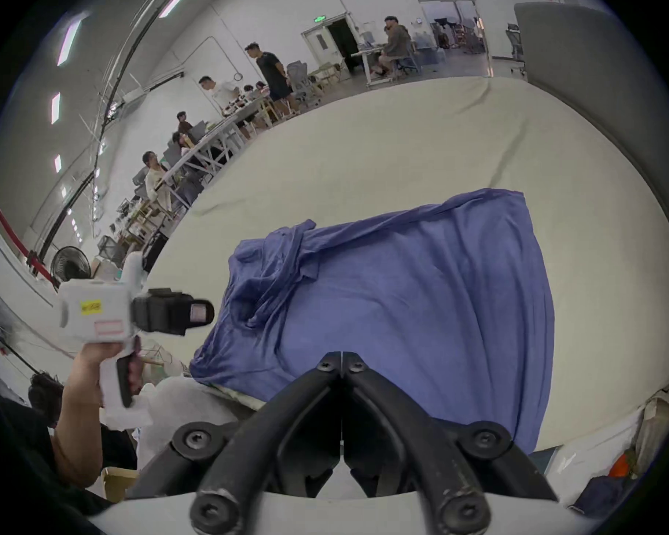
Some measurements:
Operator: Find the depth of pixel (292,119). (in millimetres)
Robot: 1174 millimetres, roughly.
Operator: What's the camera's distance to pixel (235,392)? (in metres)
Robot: Pixel (235,392) sits about 0.28 metres away.
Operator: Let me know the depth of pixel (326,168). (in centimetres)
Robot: It's about 52 centimetres away.
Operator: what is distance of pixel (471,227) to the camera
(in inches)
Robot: Depth: 10 inches.
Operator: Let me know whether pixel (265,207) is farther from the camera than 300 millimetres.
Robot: Yep
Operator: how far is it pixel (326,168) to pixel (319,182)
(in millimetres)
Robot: It comes to 65 millimetres.
